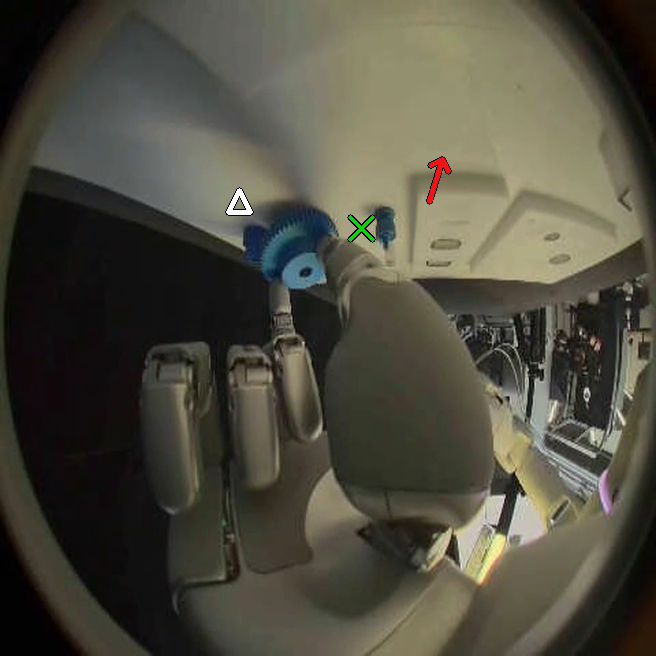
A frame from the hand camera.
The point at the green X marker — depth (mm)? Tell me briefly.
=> Somewhere near 137 millimetres.
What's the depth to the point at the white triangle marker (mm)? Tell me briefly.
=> 105 millimetres, roughly.
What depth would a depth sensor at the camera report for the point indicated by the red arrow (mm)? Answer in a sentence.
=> The camera is 62 millimetres from the point indicated by the red arrow.
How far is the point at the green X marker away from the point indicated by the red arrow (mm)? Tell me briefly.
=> Straight line: 79 millimetres.
